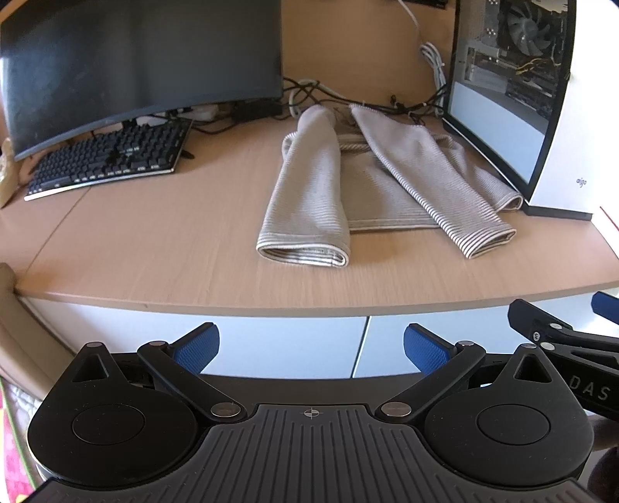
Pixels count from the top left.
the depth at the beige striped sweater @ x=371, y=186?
Close to 34.0 cm.
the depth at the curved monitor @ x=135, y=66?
Close to 35.4 cm.
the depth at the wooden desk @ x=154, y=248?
Close to 28.7 cm.
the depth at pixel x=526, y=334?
Close to 12.6 cm.
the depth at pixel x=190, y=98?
Close to 40.2 cm.
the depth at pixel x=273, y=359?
Close to 29.3 cm.
